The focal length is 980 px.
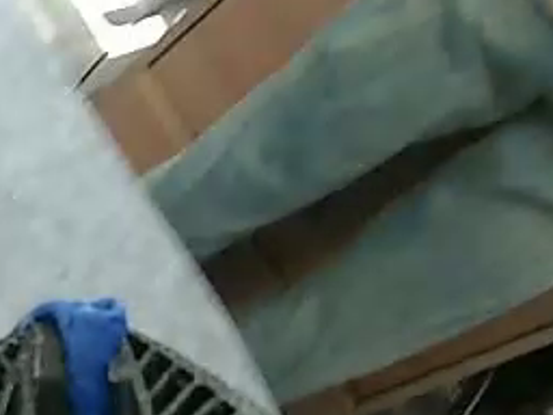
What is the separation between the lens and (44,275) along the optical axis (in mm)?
357

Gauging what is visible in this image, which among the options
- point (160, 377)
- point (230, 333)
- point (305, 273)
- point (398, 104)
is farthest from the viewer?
point (305, 273)

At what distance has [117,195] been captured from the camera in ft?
1.293

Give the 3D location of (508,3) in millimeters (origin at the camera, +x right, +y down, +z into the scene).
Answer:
(173, -154, 773)

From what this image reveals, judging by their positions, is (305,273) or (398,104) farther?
(305,273)

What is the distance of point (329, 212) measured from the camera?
3.440 ft

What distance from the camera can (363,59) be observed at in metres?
0.851

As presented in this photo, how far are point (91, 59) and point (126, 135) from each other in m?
0.298

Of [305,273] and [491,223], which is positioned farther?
[305,273]

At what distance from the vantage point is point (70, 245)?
1.212 feet

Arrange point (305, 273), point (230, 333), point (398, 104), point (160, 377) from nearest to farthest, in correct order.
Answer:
point (160, 377) < point (230, 333) < point (398, 104) < point (305, 273)

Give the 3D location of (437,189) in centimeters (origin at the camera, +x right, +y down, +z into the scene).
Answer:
(14.2, -1.7, 90.8)

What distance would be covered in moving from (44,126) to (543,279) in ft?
1.965

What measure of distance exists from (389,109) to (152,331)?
1.687 ft

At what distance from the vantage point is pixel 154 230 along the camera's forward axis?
0.401 m

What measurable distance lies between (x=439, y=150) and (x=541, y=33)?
0.200 metres

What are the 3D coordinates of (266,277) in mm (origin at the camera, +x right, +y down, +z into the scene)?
(-11, 79, 1116)

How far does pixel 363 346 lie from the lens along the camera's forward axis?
3.245 feet

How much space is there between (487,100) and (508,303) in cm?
19.6

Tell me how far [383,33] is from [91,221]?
0.509m

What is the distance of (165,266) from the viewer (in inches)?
15.62

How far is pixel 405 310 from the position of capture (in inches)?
37.23

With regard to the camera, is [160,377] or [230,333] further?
[230,333]
